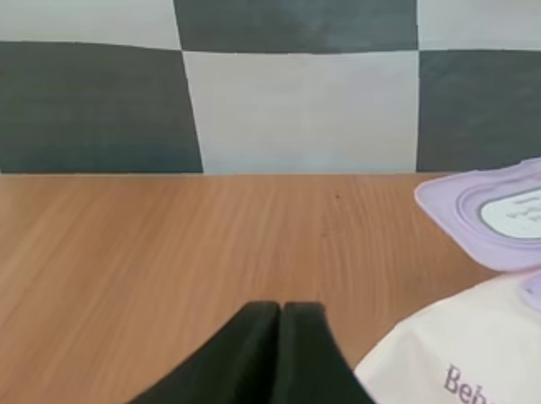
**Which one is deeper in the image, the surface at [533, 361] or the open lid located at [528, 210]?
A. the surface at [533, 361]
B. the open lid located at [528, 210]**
B. the open lid located at [528, 210]

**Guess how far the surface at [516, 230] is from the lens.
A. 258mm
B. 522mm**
A. 258mm

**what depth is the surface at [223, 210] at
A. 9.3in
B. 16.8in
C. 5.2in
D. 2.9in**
B. 16.8in

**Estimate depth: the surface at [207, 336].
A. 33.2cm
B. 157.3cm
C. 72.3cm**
A. 33.2cm

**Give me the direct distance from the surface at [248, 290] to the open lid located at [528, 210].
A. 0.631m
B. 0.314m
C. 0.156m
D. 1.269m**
C. 0.156m

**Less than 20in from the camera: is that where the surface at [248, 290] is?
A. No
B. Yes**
B. Yes

